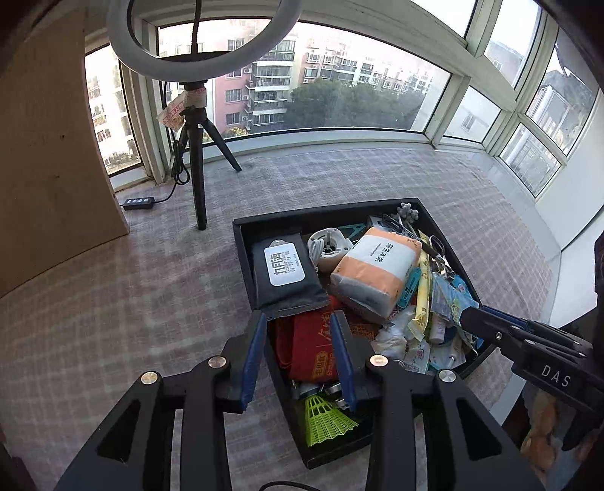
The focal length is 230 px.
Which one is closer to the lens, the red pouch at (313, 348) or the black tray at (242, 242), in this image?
The red pouch
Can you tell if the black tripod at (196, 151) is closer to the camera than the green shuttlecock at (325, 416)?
No
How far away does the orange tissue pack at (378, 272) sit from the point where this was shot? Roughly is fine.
25 cm
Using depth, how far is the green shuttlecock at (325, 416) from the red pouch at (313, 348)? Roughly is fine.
8 cm
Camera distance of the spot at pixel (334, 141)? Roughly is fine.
53 cm
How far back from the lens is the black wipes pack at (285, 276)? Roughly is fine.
26 cm
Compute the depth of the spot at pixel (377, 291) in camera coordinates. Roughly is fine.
23 cm
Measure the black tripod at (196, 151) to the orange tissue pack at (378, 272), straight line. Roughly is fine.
29 cm
